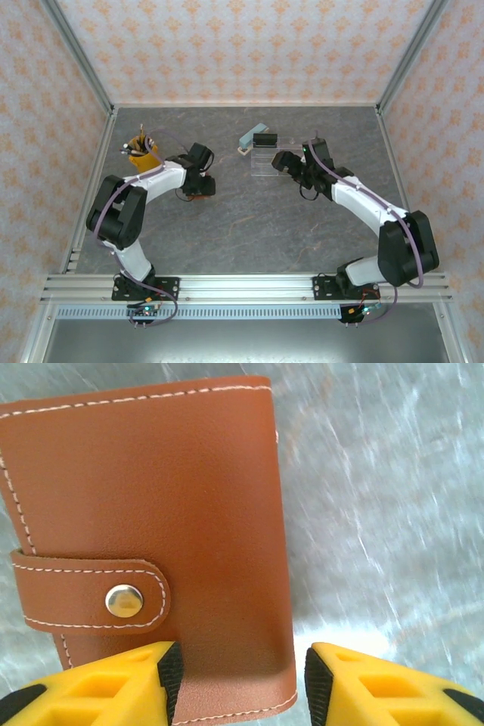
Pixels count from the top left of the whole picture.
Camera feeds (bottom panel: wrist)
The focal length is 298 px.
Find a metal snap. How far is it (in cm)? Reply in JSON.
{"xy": [124, 601], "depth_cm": 8.1}
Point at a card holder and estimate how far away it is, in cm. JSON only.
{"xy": [152, 491], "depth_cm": 7.7}
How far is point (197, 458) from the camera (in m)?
0.076
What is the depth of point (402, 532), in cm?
10.9
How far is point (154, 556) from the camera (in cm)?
8.1
